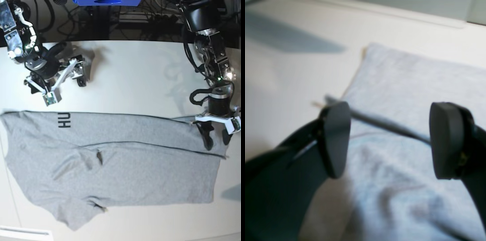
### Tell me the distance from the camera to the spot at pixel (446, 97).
25.3 centimetres

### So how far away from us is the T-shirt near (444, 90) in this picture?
26.4 centimetres

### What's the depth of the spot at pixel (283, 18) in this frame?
39.9 centimetres

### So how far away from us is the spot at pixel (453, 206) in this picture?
15.8 centimetres

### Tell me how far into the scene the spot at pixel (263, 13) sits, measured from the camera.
41.1 centimetres

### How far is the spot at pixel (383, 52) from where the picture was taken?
32.2 centimetres

